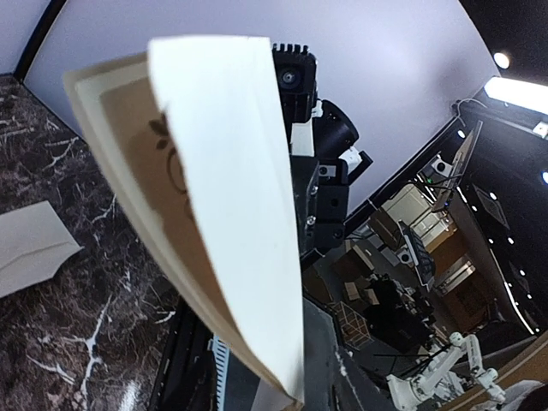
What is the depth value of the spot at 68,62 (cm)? 59.5
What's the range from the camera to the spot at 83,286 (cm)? 38.8
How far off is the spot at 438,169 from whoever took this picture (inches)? 27.6
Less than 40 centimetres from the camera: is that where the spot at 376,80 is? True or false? False
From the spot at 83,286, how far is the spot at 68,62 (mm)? 601
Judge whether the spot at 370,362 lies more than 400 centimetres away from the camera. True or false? False
